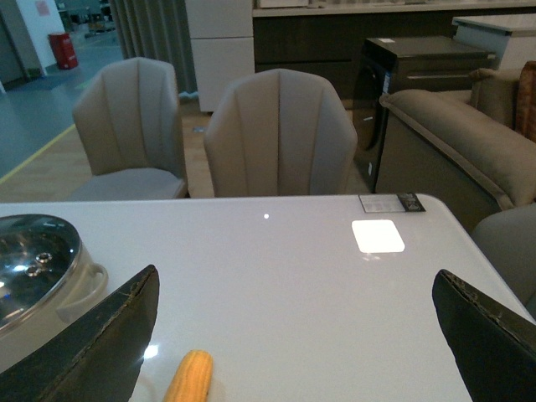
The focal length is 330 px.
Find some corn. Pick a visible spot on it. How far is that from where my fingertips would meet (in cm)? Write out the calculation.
Where the fingertips would meet: pixel (294, 279), depth ≈ 10.0 cm
Corn: pixel (188, 376), depth ≈ 38.3 cm
Ahead = object depth − fingertip depth = 38.3 − 10.0 = 28.3 cm
Right of the fingertips ≈ -10.0 cm
Down from the fingertips ≈ 17.6 cm
Total distance = √(ahead² + right² + down²) = √(28.3² + (-10.0)² + 17.6²) = 34.8 cm
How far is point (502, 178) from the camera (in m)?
0.992
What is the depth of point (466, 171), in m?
1.120
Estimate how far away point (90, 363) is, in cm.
6.7
